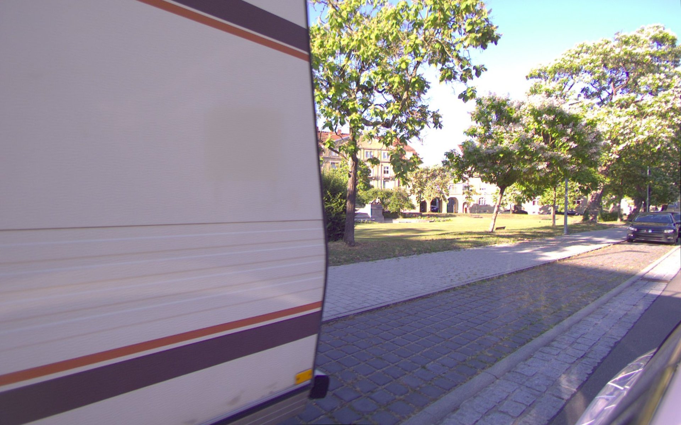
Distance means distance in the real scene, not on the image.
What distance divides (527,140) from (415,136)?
4290 millimetres

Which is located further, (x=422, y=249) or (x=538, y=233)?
(x=538, y=233)

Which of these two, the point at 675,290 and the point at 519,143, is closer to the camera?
the point at 675,290

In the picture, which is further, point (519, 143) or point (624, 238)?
point (624, 238)

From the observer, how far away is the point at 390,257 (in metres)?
9.24

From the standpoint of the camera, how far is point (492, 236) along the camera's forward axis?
573 inches

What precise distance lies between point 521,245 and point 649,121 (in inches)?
832

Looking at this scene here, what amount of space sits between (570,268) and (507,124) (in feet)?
25.8

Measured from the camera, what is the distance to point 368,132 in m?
8.46

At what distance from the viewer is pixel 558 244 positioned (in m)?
13.5

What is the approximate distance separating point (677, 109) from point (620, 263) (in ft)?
72.5

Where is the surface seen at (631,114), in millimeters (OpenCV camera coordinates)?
(21779, -6704, 25982)

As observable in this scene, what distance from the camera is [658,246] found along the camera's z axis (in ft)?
46.8

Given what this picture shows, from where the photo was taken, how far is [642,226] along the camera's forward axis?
53.2ft

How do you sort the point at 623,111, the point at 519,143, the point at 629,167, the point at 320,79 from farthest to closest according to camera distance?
the point at 629,167 > the point at 623,111 > the point at 519,143 > the point at 320,79

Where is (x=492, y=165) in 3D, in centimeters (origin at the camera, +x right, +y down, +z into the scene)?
(657, -175, 1475)

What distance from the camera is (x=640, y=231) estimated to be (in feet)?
53.1

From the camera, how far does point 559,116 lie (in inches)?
511

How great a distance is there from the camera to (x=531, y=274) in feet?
26.2

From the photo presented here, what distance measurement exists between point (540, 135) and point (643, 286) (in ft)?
26.4

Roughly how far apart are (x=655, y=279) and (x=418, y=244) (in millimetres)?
5730

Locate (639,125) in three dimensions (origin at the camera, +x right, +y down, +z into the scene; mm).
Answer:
(21958, -5801, 25450)

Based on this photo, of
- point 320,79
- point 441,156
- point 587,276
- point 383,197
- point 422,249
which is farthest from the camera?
point 383,197
